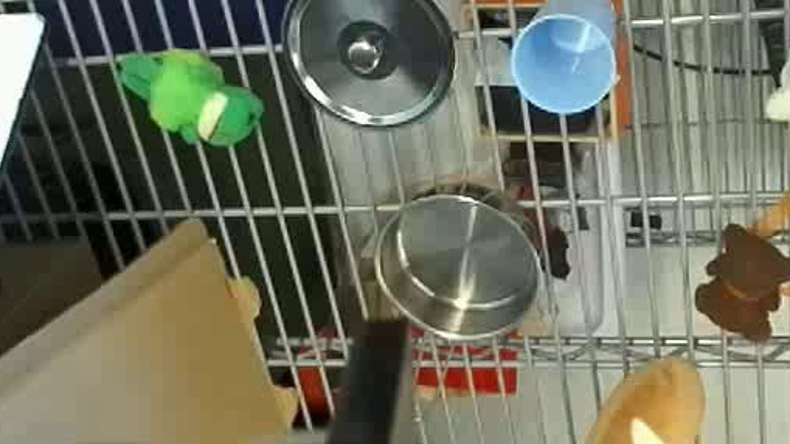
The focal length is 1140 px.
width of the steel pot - 9.1 centimetres
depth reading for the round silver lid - 59.4 centimetres
